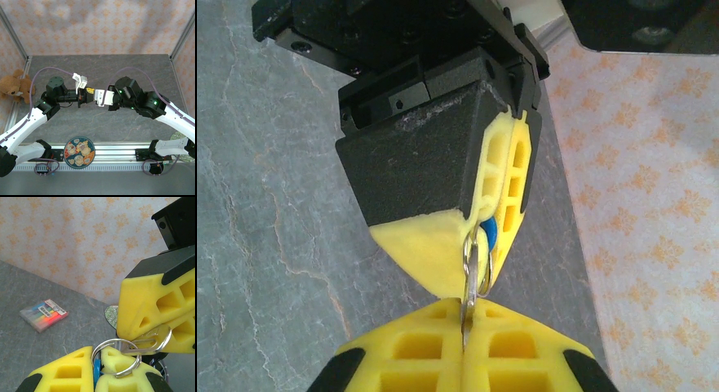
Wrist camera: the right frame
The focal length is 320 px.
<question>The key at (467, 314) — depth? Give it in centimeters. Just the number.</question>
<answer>7.8</answer>
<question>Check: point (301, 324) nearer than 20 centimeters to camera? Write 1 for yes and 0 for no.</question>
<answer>0</answer>
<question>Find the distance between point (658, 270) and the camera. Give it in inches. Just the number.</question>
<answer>23.2</answer>
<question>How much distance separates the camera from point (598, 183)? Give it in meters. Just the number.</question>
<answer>0.697</answer>
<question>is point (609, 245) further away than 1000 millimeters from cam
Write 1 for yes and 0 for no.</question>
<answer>0</answer>
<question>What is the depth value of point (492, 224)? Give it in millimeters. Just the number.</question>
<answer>106</answer>
